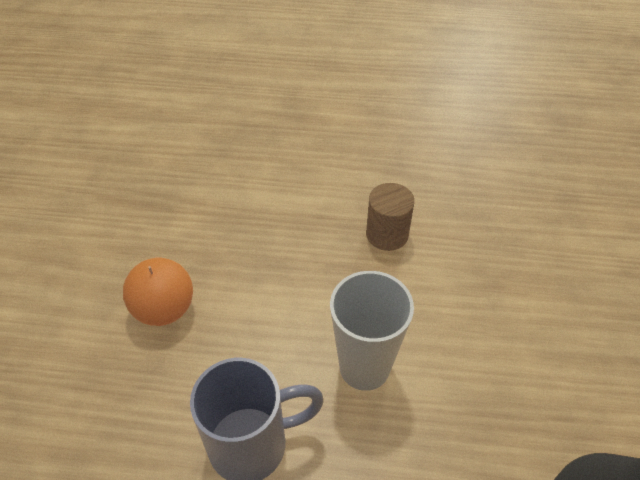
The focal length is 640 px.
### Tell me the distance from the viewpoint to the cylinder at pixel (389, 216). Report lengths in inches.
26

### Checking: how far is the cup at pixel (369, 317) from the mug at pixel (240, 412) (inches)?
6

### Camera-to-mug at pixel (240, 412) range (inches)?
23

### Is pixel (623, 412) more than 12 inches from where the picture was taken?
Yes.

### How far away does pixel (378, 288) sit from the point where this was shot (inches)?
22

